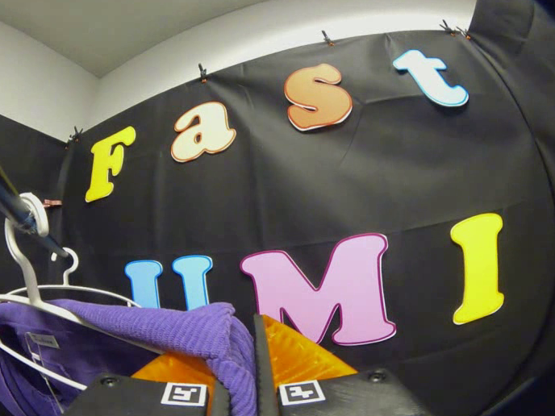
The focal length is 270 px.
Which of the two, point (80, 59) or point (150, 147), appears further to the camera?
point (80, 59)

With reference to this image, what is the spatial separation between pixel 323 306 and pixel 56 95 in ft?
7.021

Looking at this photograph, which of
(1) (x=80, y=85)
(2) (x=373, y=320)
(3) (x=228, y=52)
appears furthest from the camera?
(1) (x=80, y=85)

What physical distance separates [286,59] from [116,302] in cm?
108.3

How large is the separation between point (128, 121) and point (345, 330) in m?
1.072

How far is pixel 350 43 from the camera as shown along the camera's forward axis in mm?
695

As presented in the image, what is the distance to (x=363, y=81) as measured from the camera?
2.095ft

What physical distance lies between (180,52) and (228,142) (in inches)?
49.65

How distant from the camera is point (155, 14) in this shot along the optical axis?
118.4cm

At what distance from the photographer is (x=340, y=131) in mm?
619

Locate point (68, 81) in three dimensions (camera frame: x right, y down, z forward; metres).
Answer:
(-1.585, -1.129, 1.268)

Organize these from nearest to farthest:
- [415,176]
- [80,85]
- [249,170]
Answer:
[415,176] → [249,170] → [80,85]

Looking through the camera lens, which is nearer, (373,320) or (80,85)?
(373,320)

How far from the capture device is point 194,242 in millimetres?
644

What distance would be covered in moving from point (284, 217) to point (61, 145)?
3.839 feet

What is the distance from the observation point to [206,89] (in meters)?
0.790

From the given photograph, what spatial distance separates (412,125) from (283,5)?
4.919 feet

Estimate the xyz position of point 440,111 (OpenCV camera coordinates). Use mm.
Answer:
(458, -283, 555)

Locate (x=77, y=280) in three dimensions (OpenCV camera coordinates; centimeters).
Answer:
(-72.8, 32.6, 71.4)

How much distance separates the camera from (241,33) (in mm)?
1227

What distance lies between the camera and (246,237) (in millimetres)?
611

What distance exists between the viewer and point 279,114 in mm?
680

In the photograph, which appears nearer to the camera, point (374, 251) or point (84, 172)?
point (374, 251)
